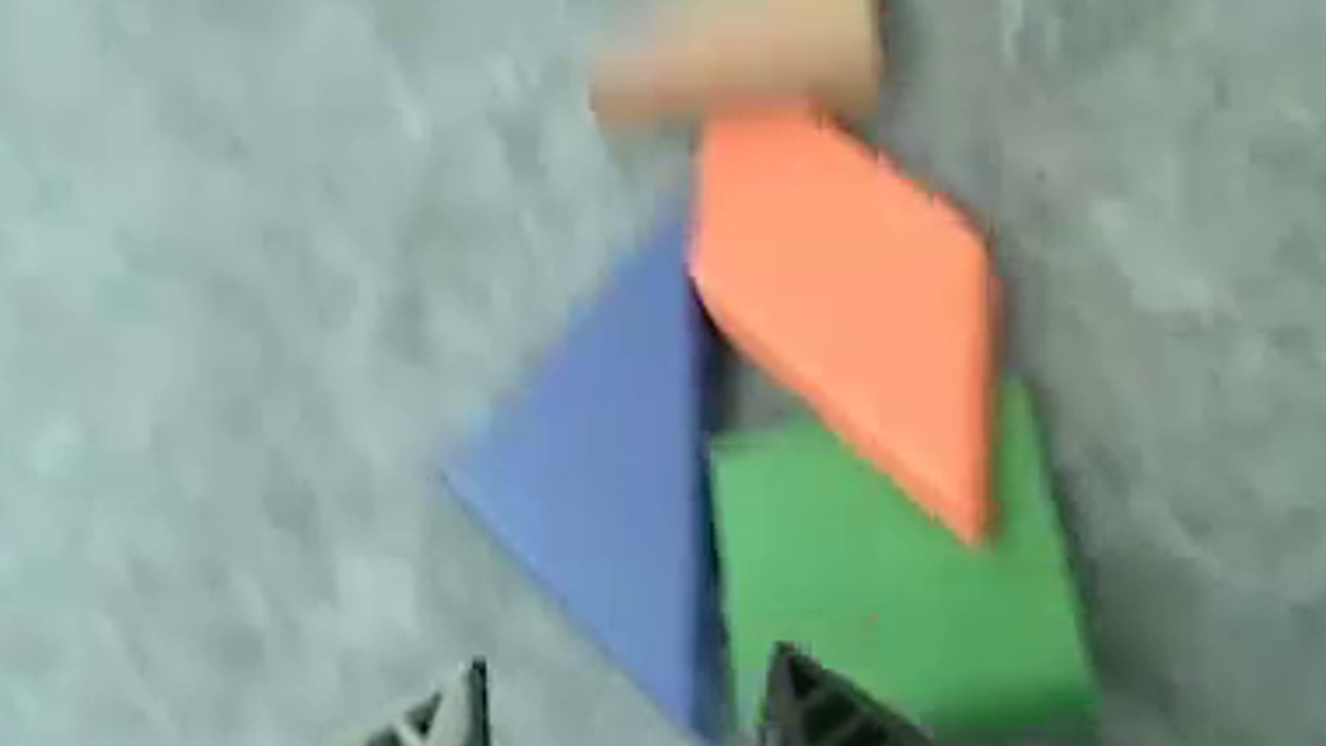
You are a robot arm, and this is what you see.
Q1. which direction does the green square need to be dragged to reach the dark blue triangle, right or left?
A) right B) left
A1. B)

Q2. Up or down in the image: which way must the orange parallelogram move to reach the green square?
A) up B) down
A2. B)

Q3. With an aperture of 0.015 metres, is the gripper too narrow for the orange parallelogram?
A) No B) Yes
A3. B)

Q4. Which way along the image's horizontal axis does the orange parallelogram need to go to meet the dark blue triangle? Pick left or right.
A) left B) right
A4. A)

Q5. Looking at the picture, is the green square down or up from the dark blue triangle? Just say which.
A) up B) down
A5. B)

